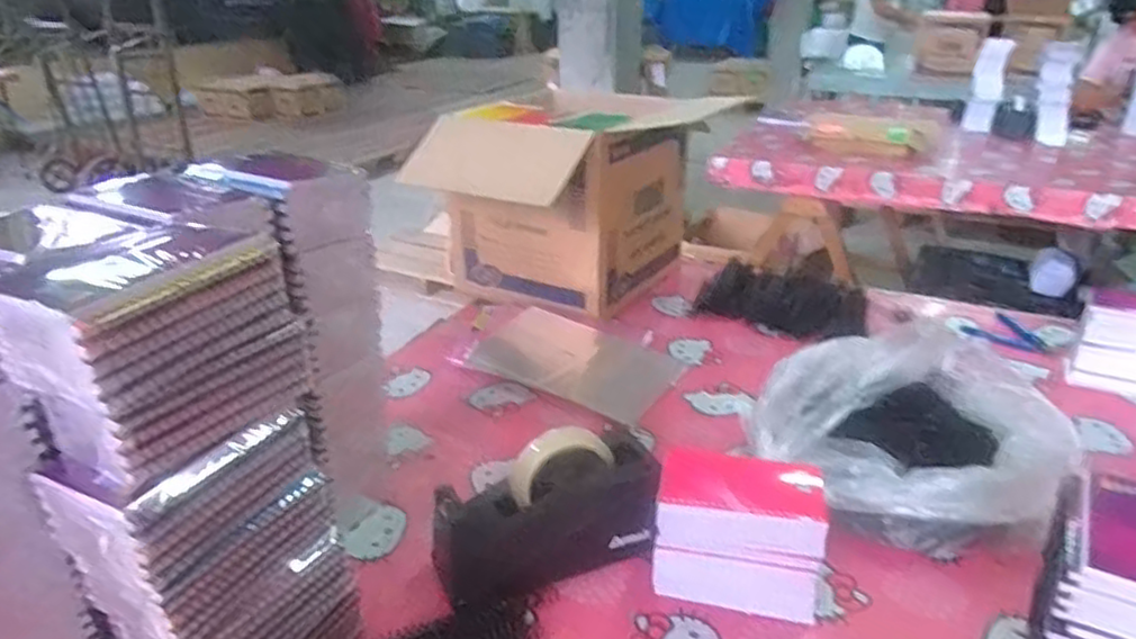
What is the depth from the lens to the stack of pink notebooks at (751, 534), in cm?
63.8
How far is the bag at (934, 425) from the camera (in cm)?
75.6
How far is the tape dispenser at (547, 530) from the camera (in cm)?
66.5
